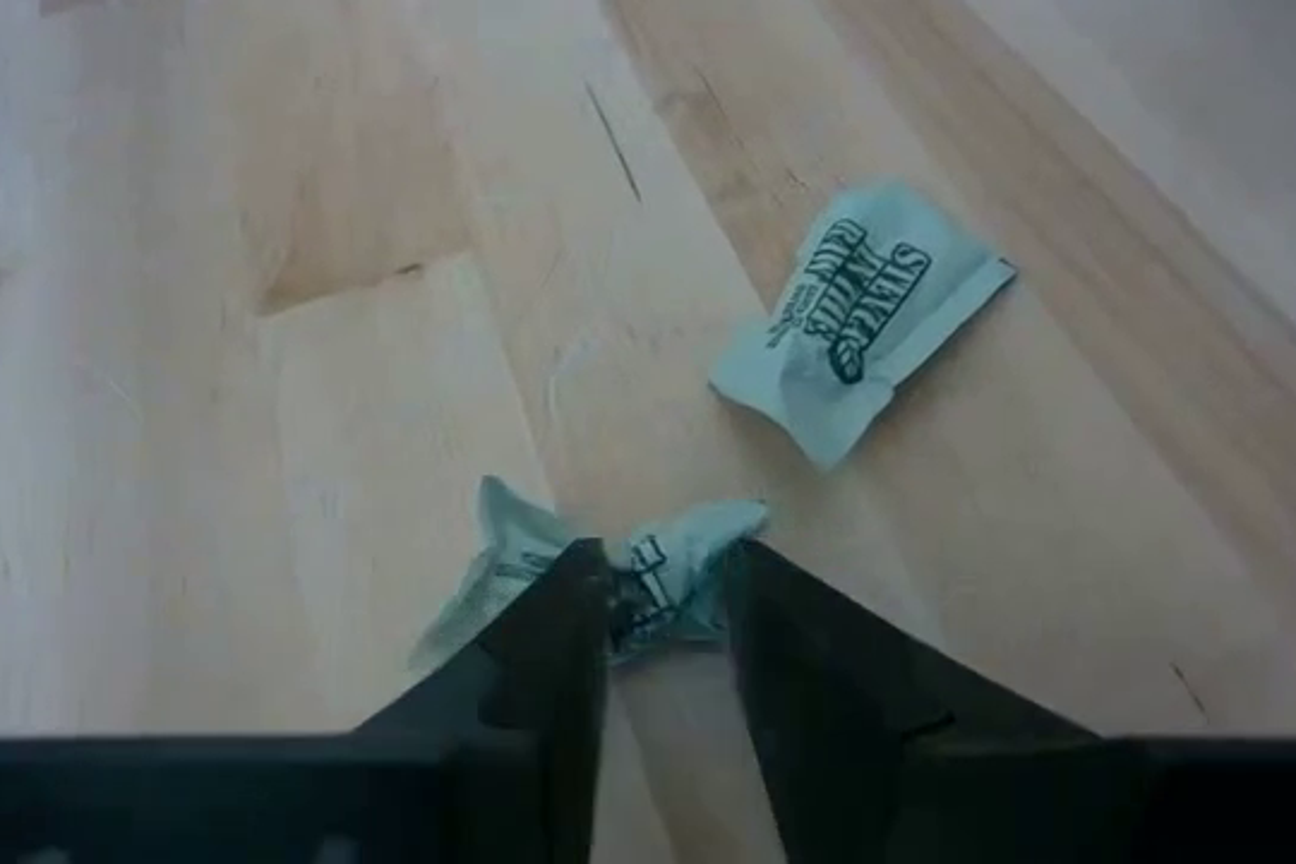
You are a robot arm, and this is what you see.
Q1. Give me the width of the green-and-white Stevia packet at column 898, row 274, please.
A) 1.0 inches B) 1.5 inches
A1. A)

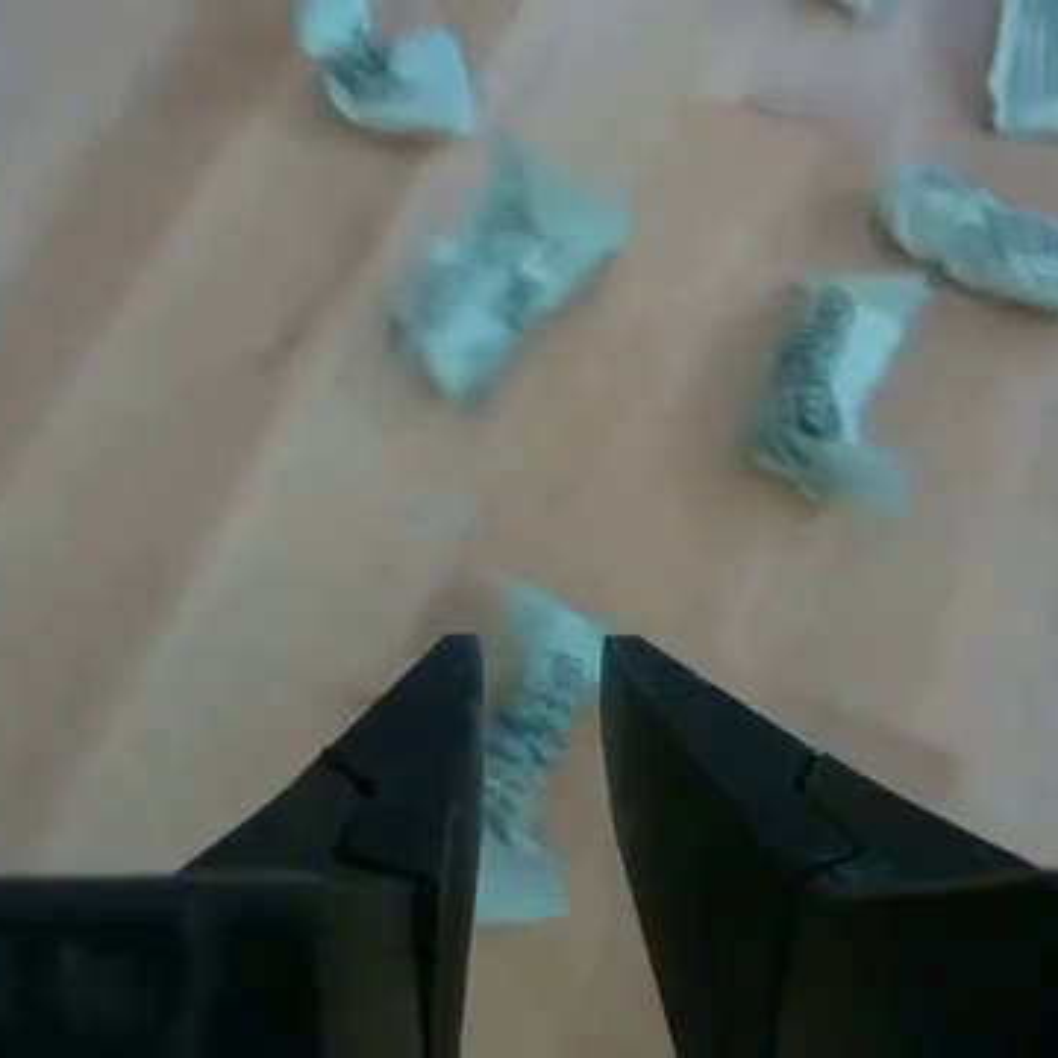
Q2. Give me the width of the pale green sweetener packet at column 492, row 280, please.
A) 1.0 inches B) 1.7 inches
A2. A)

